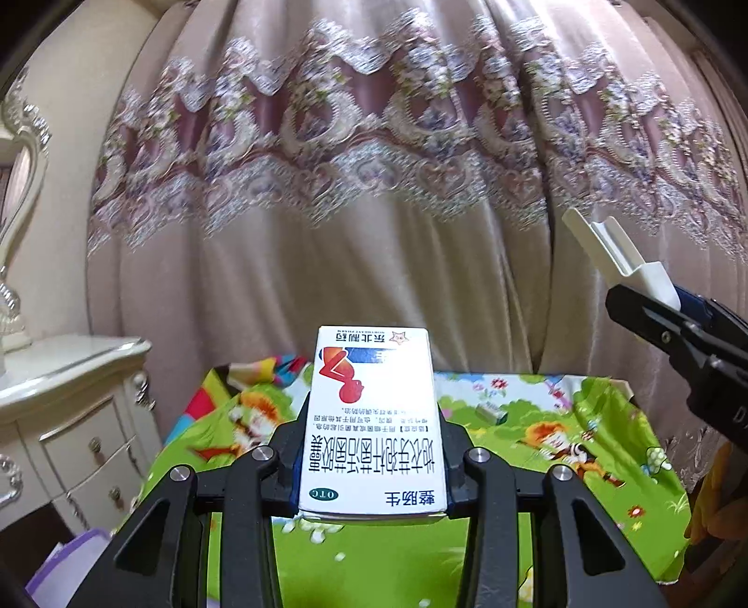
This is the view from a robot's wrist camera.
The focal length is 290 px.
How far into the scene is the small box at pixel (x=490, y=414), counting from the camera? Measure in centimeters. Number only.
58.1
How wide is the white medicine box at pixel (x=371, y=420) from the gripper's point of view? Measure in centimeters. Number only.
4.1
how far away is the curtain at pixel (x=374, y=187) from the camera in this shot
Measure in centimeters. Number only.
62.4
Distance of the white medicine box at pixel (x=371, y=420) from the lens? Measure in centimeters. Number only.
8.4
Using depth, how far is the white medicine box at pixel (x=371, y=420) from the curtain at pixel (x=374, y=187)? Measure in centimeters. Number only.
64.2
